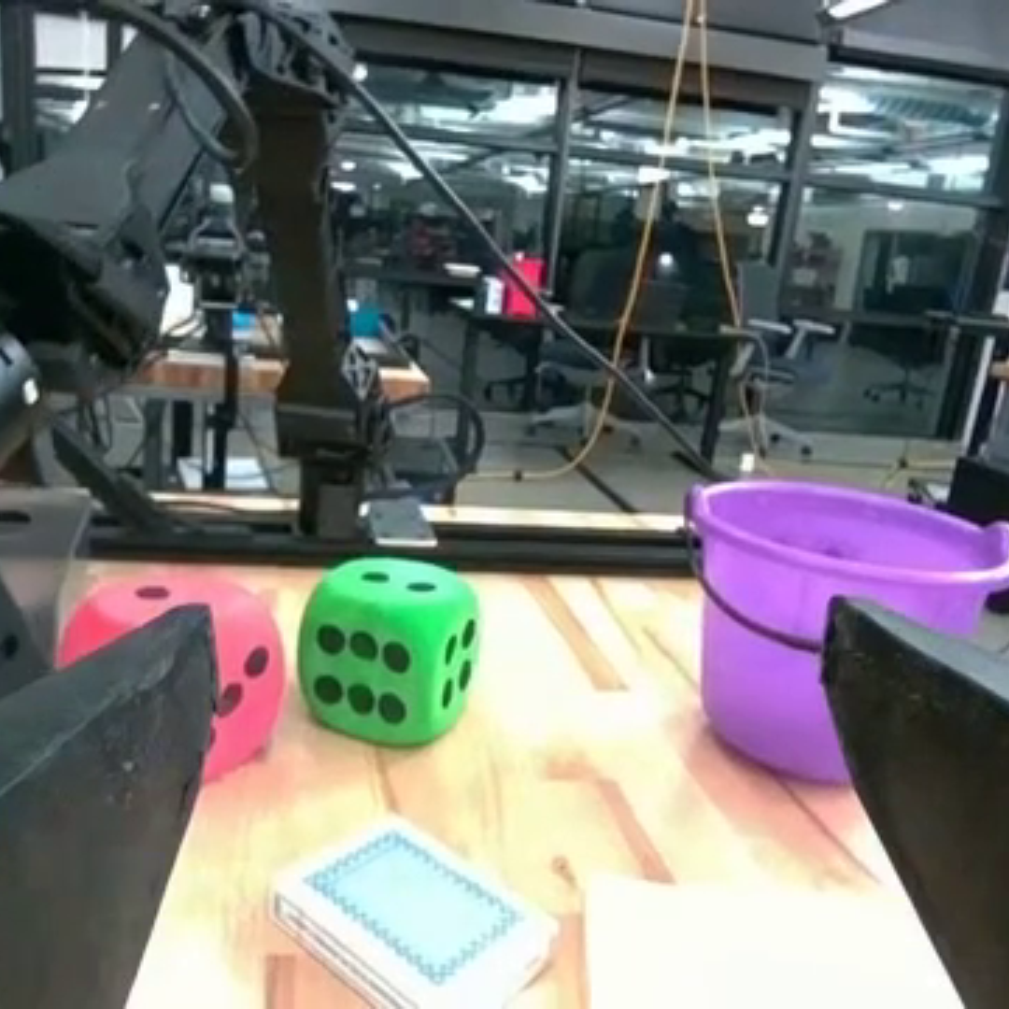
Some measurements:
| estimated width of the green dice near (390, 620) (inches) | 3.9 |
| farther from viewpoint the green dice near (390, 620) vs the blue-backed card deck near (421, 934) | green dice |
